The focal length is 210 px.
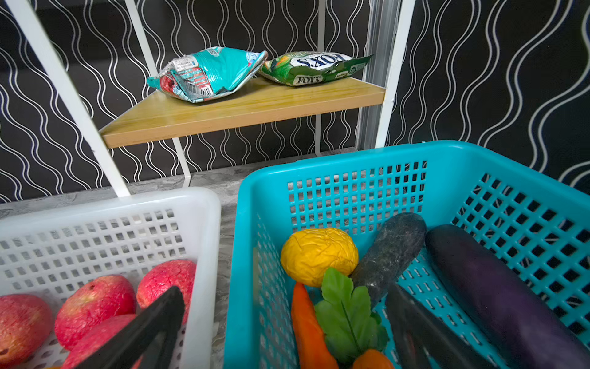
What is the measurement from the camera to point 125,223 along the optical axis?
0.205 m

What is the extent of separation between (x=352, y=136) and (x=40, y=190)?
0.722 meters

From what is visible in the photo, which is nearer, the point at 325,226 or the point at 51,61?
the point at 51,61

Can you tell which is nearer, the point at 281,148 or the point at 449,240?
the point at 449,240

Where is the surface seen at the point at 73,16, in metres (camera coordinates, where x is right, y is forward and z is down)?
(-0.348, 0.339, -0.253)

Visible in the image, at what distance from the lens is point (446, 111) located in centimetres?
29.9

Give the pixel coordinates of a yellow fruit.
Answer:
[320, 256]

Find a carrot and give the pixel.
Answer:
(306, 325)

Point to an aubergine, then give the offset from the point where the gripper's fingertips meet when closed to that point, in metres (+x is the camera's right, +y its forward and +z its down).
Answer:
[498, 287], offset (0.172, 0.070, 0.030)

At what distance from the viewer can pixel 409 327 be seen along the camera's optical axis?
0.080 metres

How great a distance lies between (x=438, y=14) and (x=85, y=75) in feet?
1.939

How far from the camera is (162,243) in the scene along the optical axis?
0.703 ft

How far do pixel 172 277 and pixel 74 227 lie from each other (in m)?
0.106

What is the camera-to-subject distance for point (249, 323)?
104mm

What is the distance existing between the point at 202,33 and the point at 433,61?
0.388m

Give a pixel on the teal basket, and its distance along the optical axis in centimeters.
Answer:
(351,162), 21.8 centimeters

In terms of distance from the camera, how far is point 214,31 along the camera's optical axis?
0.377 meters

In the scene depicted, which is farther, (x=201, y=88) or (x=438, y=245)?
(x=201, y=88)

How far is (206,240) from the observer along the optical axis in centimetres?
15.1

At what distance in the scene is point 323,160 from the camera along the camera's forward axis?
216mm

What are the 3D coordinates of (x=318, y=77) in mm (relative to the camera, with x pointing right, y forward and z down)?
(43, 265, -122)
